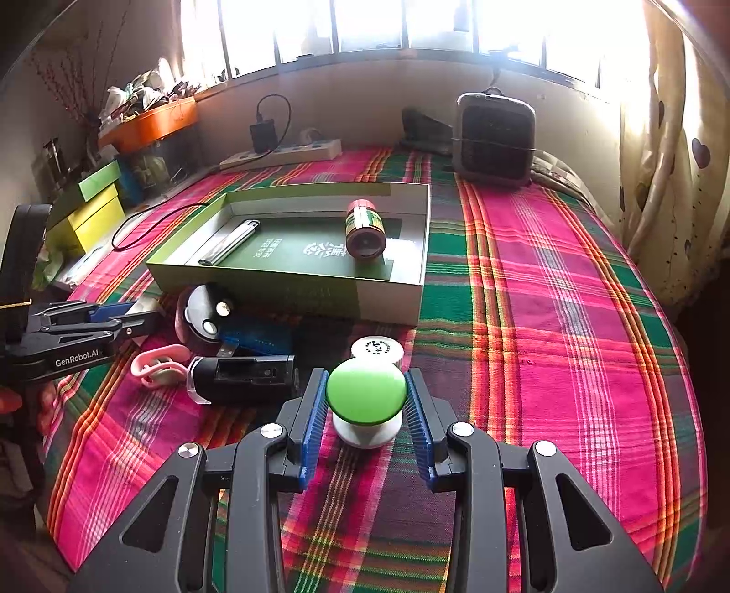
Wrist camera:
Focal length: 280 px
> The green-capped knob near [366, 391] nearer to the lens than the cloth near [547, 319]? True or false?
true
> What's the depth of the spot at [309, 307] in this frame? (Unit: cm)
18.9 cm
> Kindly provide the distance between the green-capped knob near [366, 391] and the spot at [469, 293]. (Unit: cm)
12.1 cm
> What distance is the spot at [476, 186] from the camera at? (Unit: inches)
13.5 in
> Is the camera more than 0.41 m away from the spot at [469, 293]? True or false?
false
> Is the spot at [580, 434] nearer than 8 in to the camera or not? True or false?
true
